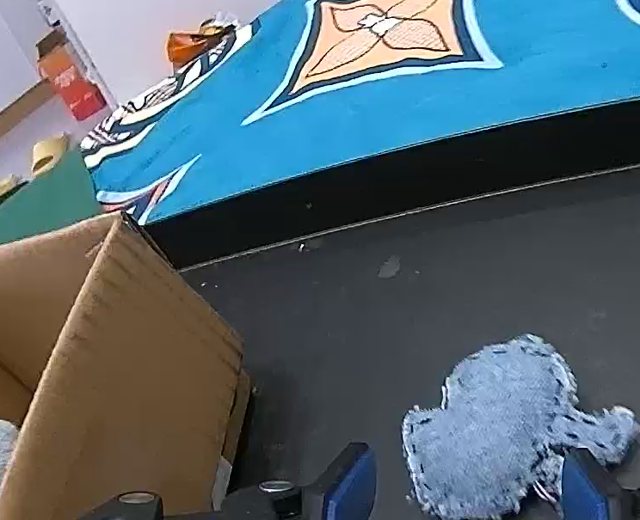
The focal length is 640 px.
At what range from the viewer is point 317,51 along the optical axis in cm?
46.8

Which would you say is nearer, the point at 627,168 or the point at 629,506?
the point at 629,506

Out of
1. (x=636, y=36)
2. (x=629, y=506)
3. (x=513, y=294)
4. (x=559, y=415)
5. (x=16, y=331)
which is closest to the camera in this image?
(x=629, y=506)

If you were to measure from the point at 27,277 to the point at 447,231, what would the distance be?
174mm

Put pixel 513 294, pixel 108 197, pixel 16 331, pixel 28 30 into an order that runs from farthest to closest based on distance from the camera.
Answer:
1. pixel 28 30
2. pixel 108 197
3. pixel 16 331
4. pixel 513 294

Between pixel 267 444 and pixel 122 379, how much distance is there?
0.08 m

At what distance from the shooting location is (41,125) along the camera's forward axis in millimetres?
2195

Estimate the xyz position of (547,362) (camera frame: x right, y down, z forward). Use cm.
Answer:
(6.9, 3.1, 18.6)

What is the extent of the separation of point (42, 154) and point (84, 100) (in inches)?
9.86

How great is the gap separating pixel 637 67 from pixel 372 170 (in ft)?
0.51

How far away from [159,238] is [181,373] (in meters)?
0.14

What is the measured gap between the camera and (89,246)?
0.712 ft

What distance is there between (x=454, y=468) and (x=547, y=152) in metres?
0.14

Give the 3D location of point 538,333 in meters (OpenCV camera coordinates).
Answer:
(0.075, 0.025, 0.211)

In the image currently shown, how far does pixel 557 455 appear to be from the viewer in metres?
0.17

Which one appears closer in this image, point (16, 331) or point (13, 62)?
point (16, 331)

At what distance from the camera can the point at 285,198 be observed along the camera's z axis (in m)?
0.29

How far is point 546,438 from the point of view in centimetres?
17.0

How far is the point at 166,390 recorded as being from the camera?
0.19 metres

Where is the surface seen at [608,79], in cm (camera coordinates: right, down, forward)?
(14.5, -9.6, 29.9)

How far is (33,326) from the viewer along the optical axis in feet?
0.86

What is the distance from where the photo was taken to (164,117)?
1.591 feet

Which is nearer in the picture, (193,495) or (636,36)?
(193,495)
